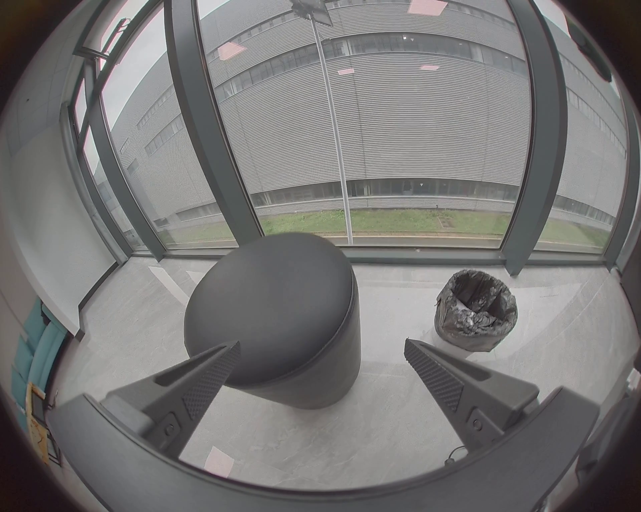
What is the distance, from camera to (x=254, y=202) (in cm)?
88.5

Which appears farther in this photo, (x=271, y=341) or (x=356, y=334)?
(x=356, y=334)

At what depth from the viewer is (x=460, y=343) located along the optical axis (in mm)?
344

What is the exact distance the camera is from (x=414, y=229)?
0.771 meters

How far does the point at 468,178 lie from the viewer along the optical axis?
54.9 centimetres

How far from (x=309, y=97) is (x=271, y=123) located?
196 millimetres

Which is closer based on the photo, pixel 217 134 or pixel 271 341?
pixel 271 341

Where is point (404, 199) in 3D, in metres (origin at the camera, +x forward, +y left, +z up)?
(0.696, -0.367, 0.250)

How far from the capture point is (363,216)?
2.618 feet

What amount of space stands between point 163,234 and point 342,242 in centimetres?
167.6

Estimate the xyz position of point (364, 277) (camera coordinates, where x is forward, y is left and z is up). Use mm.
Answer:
(820, -212, -101)

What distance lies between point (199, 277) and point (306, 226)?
0.851m

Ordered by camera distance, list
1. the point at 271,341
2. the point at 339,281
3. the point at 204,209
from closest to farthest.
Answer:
the point at 271,341 < the point at 339,281 < the point at 204,209

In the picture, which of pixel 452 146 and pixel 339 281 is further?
pixel 452 146

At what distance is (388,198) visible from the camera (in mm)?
713

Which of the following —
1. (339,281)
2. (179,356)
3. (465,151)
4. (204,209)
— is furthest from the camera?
(204,209)

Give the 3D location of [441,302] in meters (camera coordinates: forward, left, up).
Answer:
(0.420, -0.340, -0.129)

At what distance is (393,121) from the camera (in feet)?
1.662

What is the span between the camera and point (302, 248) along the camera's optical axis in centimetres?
32.1

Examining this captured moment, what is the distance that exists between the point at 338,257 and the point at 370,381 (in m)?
0.451

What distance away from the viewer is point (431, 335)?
1.756 feet

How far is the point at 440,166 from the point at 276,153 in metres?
0.693

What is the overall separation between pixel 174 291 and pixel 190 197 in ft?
2.194
